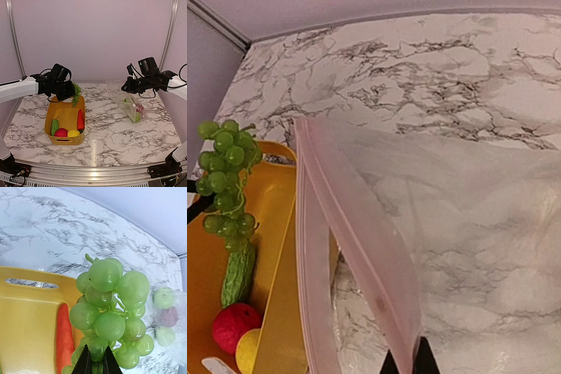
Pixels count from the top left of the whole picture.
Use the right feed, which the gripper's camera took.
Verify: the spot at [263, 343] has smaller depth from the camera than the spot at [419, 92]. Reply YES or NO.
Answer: YES
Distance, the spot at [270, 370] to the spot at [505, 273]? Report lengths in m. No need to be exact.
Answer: ~0.27 m
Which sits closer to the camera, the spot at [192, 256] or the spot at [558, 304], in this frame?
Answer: It's the spot at [558, 304].
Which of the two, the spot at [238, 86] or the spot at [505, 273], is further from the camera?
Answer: The spot at [238, 86], by depth.
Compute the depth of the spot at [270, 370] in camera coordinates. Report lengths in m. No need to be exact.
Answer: Looks like 0.30 m.
